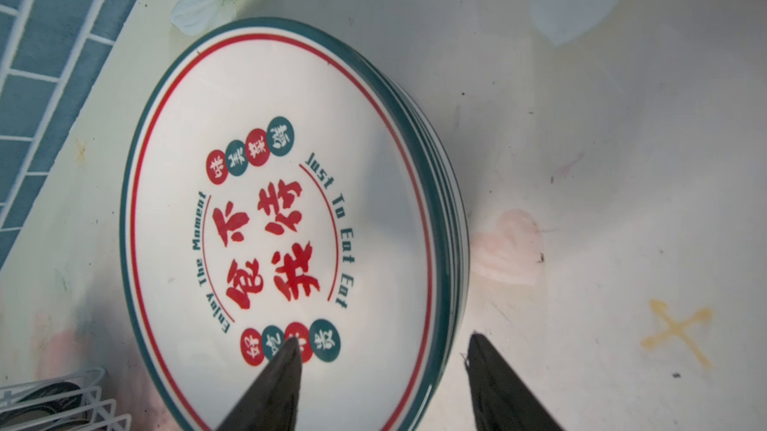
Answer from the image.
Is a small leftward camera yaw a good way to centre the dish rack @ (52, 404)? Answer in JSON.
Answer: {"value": "yes"}
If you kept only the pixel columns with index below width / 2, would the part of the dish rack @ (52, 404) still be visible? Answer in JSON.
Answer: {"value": "yes"}
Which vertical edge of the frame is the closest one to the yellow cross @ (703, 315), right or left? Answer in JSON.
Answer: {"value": "right"}
